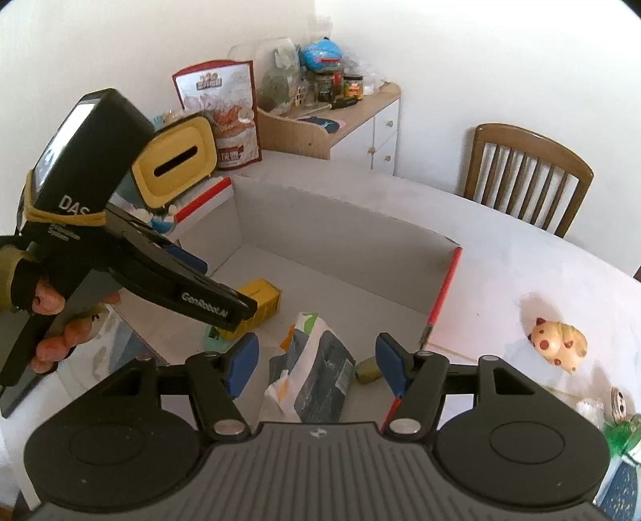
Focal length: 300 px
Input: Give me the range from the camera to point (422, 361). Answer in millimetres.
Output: I'd say 89 mm.
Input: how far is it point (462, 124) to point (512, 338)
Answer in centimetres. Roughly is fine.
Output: 92 cm or so.
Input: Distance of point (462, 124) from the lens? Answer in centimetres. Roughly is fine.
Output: 92 cm.
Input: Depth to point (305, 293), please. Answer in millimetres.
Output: Approximately 351 mm.
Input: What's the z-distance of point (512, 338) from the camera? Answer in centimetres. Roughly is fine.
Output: About 29 cm.
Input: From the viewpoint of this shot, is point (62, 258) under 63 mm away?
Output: no
